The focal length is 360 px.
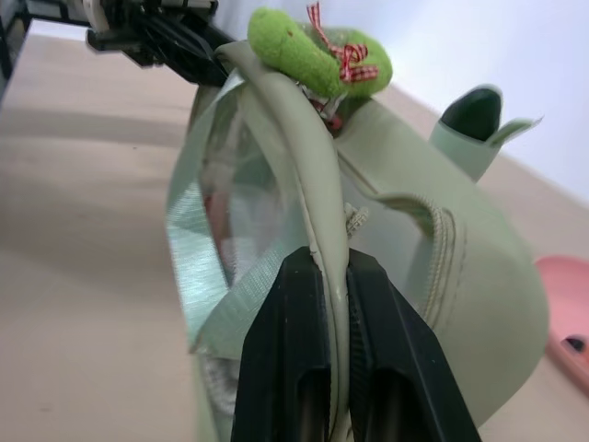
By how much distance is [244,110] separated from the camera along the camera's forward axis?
164 mm

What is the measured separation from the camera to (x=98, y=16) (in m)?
0.22

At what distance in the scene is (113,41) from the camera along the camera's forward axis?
22.0cm

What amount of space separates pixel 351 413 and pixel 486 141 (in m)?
0.39

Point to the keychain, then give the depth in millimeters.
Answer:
(313, 54), 149 millimeters

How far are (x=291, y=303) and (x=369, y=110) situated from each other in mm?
126

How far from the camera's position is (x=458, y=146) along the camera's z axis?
377 millimetres

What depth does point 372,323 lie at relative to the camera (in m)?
0.07

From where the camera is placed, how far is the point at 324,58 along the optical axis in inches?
6.14

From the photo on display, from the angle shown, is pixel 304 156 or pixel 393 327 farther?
pixel 304 156

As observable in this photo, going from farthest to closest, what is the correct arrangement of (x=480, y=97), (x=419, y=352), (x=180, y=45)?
(x=480, y=97)
(x=180, y=45)
(x=419, y=352)

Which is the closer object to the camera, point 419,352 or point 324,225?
point 419,352

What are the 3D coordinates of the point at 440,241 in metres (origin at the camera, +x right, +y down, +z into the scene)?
(0.039, 0.005, 0.093)

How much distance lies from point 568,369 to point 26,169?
472 millimetres

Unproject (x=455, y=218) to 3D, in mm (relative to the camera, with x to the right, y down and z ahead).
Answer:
(44, -1, 97)

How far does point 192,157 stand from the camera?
8.14 inches

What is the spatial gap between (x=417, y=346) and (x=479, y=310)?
37 mm

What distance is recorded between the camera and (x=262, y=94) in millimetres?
145
